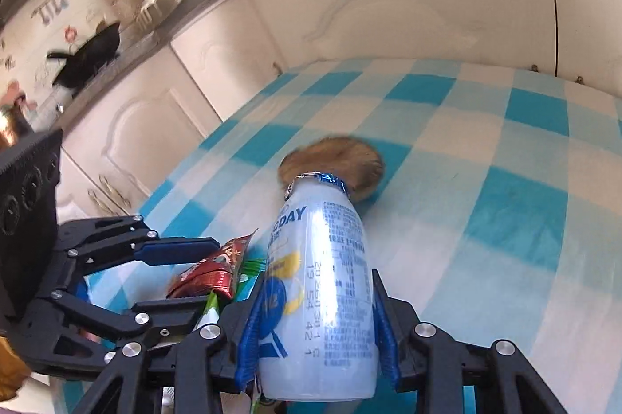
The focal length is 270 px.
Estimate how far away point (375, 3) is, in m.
0.24
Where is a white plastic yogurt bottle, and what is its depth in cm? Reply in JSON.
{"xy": [316, 346], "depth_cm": 7.2}
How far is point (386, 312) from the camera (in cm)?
8.6
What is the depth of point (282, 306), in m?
0.08
